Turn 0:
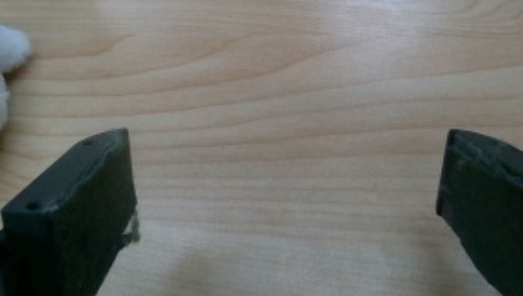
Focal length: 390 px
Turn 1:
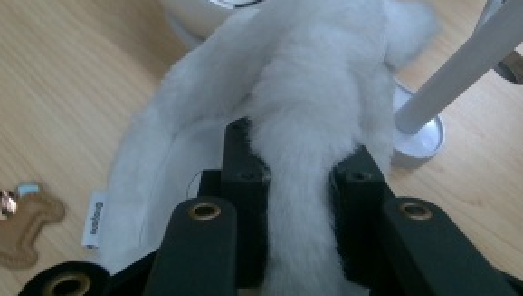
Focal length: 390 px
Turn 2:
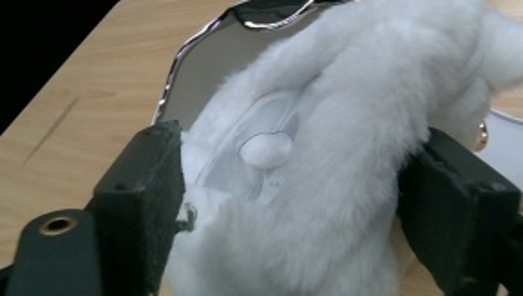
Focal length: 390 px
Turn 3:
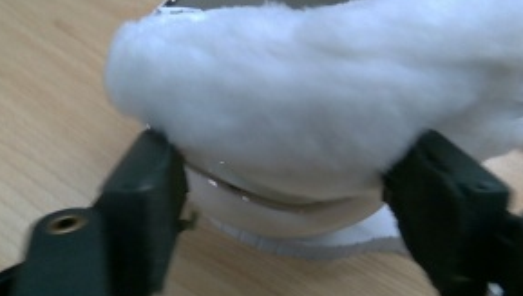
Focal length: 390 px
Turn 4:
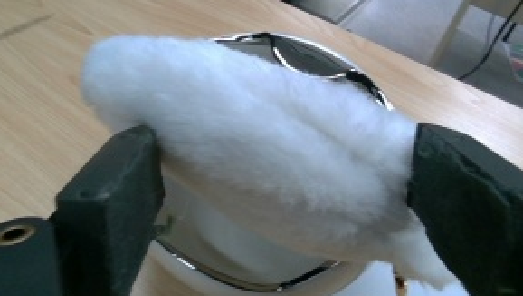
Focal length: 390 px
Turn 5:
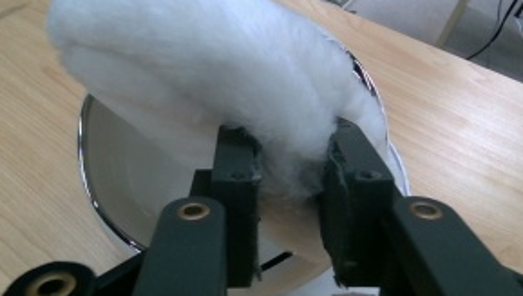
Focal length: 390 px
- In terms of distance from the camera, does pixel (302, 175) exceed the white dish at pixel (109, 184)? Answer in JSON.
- {"value": false}
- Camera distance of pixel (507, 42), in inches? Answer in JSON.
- {"value_in": 62.4}
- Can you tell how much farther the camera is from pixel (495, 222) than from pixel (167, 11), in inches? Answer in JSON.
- {"value_in": 6.8}
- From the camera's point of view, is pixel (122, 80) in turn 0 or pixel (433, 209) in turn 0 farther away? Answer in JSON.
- {"value": "pixel (122, 80) in turn 0"}
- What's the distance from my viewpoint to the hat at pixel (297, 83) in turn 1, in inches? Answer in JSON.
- {"value_in": 3.6}
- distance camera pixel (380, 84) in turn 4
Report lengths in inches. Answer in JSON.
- {"value_in": 14.8}
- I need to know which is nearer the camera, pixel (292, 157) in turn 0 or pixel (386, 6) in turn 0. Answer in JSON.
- {"value": "pixel (292, 157) in turn 0"}
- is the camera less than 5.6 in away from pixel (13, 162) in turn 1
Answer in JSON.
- {"value": false}
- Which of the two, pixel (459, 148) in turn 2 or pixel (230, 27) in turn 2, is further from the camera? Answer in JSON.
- {"value": "pixel (230, 27) in turn 2"}
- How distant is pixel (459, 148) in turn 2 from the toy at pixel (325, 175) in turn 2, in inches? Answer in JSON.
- {"value_in": 1.1}
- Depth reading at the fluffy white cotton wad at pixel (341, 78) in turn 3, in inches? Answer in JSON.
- {"value_in": 3.2}
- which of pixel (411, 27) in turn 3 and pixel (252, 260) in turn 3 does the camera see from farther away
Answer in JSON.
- {"value": "pixel (252, 260) in turn 3"}
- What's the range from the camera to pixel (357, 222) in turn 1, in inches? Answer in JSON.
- {"value_in": 3.2}
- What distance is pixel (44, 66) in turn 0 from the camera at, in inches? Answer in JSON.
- {"value_in": 6.7}
